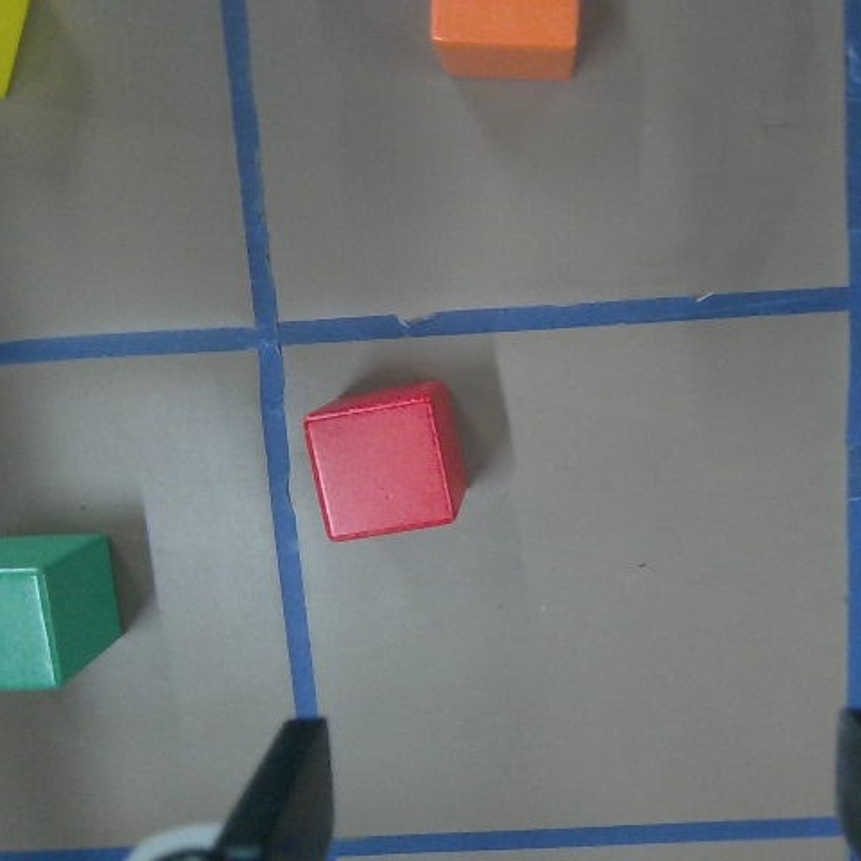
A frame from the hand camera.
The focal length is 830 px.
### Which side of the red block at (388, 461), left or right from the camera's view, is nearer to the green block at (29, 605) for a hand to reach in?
left

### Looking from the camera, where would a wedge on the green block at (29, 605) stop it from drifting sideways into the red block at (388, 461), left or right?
right

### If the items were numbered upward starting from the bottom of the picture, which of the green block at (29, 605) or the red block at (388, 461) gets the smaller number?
the green block

